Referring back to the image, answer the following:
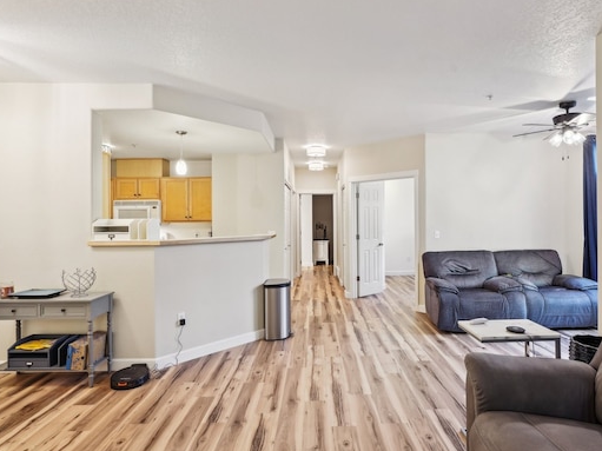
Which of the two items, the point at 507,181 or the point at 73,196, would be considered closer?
the point at 73,196

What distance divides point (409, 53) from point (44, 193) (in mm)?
3485

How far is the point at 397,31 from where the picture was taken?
2339 mm

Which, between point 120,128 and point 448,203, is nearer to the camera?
point 120,128

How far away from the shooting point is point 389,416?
2.40 metres

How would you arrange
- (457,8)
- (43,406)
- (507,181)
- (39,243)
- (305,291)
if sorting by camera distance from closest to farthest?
(457,8) → (43,406) → (39,243) → (507,181) → (305,291)

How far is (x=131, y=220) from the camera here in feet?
11.2

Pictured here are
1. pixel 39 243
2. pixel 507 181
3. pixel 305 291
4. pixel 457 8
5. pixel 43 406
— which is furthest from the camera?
pixel 305 291

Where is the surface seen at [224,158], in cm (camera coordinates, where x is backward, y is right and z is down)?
(-573, -123, -110)

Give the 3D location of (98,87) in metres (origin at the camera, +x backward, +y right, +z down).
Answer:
(-3.38, -1.90, -1.30)

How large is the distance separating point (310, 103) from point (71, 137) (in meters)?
2.37

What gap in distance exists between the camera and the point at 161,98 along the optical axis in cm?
342

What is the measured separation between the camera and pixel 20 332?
3.34 meters

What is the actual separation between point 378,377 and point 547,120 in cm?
407

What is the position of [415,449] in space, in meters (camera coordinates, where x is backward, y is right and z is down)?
(-2.03, 0.69, 1.35)

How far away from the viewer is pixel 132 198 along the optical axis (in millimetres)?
6027

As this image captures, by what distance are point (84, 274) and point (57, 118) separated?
58.7 inches

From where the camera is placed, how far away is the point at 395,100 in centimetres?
373

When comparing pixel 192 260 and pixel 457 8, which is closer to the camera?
pixel 457 8

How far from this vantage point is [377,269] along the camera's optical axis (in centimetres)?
667

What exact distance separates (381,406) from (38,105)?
4.02 m

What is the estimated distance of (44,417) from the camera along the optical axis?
2587 mm

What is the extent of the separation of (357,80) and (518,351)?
331 cm
